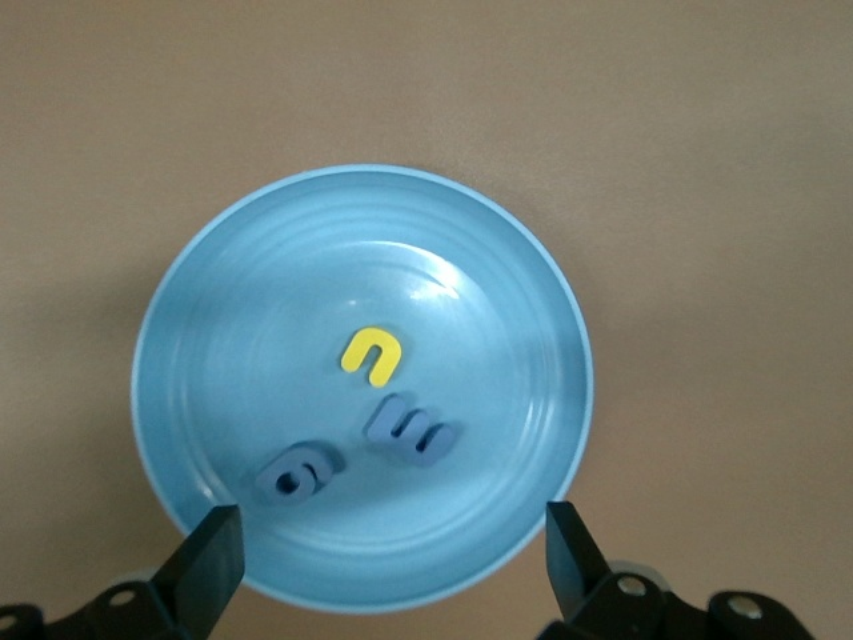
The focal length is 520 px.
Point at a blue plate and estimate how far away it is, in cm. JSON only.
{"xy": [333, 252], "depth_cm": 23.2}
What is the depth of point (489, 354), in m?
0.25
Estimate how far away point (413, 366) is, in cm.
24.3
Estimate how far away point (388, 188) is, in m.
0.22
